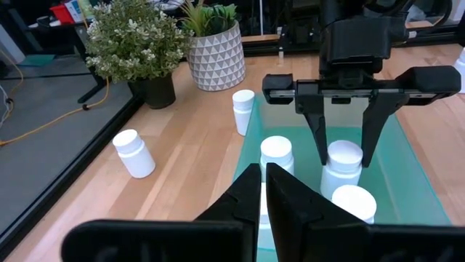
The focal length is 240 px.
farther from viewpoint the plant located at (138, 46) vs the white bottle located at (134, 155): The plant
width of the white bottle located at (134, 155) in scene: 40 millimeters
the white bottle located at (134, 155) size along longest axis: 77 millimeters
